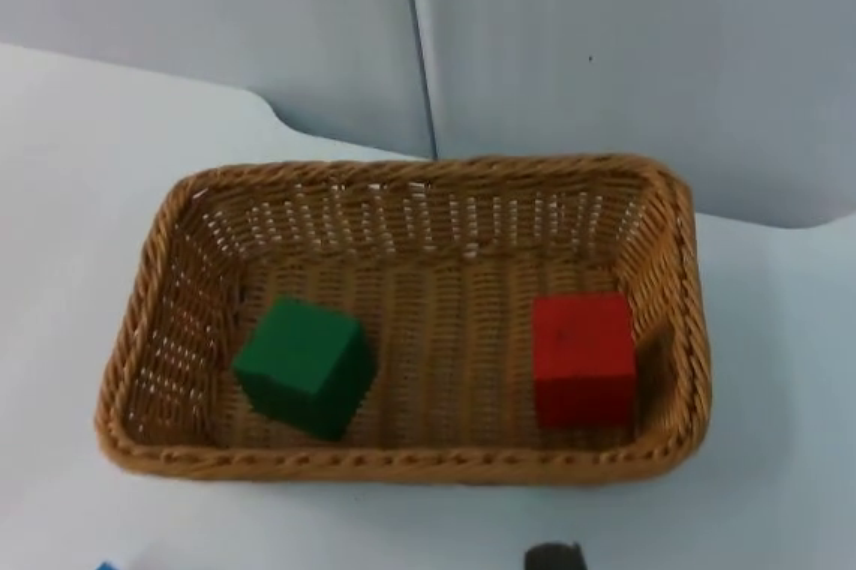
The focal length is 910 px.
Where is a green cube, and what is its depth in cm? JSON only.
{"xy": [305, 369], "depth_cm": 45.2}
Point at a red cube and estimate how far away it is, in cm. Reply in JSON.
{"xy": [585, 362], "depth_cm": 44.0}
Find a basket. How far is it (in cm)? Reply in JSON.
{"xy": [441, 249], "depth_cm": 54.3}
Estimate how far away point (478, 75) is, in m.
0.571
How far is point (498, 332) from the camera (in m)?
0.517
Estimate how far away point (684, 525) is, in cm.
46.1
